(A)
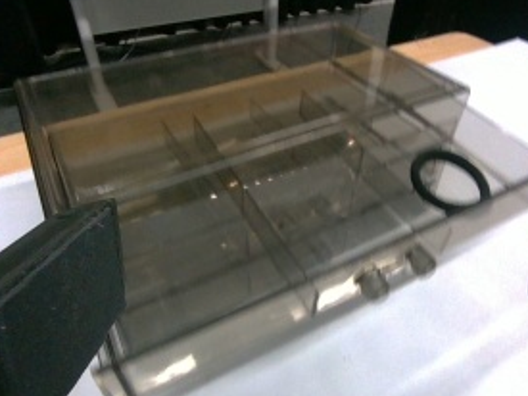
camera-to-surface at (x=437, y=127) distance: 0.247 metres
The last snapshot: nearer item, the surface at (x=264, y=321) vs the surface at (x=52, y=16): the surface at (x=264, y=321)
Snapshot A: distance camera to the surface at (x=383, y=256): 0.159 metres
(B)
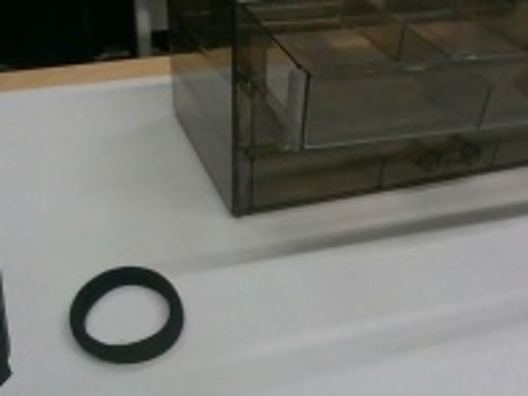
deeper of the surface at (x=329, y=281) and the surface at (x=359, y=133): the surface at (x=329, y=281)
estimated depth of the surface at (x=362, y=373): 0.215 metres
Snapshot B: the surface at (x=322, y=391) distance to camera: 0.207 metres
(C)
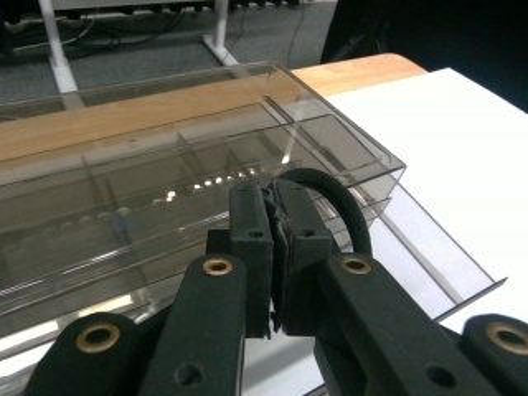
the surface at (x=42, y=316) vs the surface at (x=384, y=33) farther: the surface at (x=384, y=33)
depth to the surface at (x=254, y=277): 0.078 metres
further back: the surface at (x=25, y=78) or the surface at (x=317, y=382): the surface at (x=25, y=78)
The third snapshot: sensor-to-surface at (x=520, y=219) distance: 0.359 metres
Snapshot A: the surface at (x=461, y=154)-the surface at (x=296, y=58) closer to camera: the surface at (x=461, y=154)
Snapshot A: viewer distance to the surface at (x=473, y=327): 0.241 metres
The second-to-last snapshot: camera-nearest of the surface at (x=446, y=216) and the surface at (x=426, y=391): the surface at (x=426, y=391)
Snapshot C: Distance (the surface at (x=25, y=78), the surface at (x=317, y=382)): 1.694 metres
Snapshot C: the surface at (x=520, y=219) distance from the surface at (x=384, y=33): 1.246 metres
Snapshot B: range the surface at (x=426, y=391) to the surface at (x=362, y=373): 0.023 metres
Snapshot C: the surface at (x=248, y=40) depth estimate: 1.907 metres
